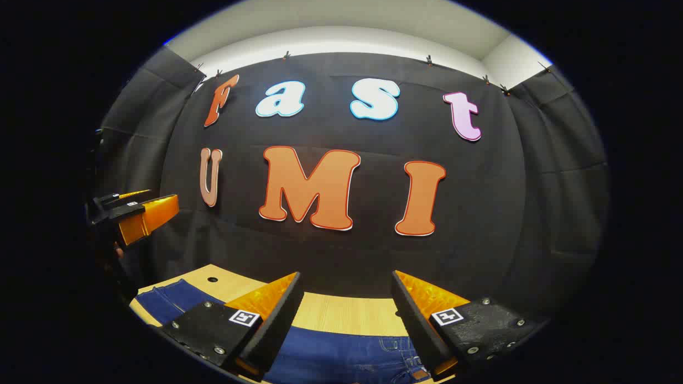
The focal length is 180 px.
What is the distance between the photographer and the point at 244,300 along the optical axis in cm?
7.9

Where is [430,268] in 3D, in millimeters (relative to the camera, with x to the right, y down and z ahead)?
(373, 360, 607)

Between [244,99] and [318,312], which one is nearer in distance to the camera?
[318,312]

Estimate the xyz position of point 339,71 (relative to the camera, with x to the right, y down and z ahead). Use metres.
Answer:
(-0.010, -0.603, 0.606)

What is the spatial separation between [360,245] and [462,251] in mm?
463

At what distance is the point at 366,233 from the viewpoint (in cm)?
60.0

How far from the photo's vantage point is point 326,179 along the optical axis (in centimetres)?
58.9

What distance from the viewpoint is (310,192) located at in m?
0.593

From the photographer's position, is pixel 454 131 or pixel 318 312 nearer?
pixel 318 312

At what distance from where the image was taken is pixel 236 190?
2.037ft

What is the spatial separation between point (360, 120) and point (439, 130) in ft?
1.051

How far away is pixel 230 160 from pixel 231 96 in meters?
0.392

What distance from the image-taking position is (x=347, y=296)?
656 millimetres

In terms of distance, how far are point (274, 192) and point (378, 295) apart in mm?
661

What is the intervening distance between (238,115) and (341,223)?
0.694 meters

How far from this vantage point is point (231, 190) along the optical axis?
62.2 centimetres

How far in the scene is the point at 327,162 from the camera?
1.927ft

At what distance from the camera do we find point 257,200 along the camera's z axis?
2.019 feet

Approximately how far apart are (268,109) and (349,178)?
0.477 m

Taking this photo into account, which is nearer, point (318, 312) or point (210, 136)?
point (318, 312)

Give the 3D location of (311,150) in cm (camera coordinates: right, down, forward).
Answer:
(-10.6, -16.5, 59.6)
